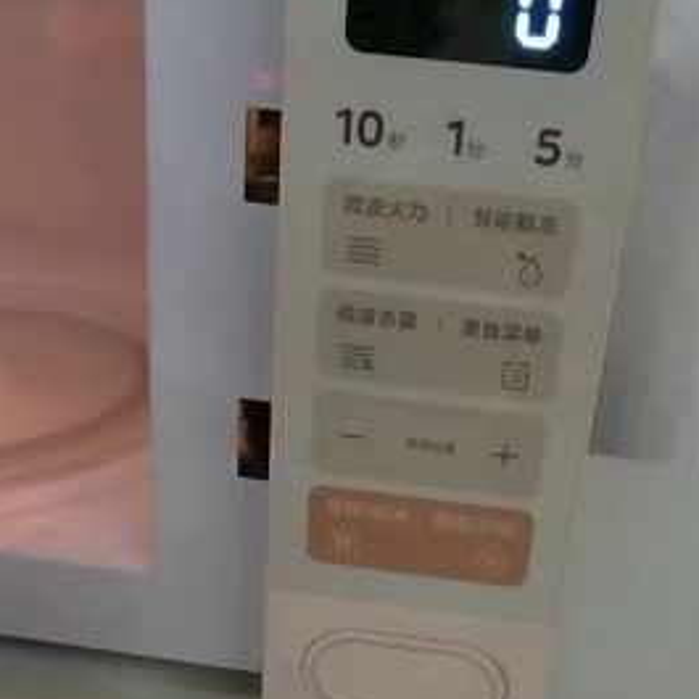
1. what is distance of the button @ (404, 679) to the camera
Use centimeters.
It's 29.2cm away.
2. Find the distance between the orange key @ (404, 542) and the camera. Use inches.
Roughly 10.8in.
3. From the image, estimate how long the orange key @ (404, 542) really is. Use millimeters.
Estimated 59mm.
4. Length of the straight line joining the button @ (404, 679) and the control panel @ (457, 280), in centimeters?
Around 11.5cm.
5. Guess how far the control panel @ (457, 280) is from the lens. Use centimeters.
I'd say 24.4cm.
